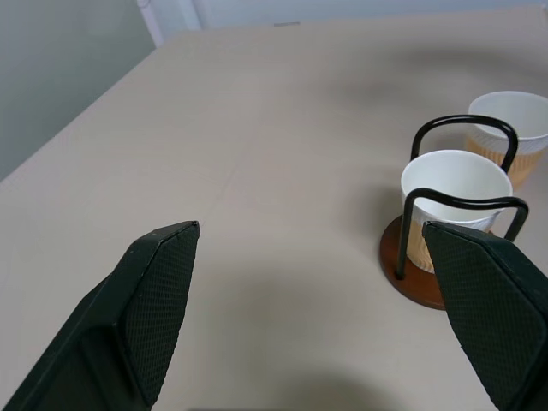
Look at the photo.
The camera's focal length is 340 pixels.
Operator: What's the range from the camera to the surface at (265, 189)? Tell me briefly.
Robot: The camera is 0.405 m from the surface at (265, 189).
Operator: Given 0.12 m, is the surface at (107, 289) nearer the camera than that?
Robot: yes
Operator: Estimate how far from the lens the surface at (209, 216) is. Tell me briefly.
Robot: Looks like 0.395 m.
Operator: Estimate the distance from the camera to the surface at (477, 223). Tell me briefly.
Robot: It's roughly 0.220 m from the lens.
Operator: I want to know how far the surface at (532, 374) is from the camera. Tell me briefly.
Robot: Roughly 0.061 m.
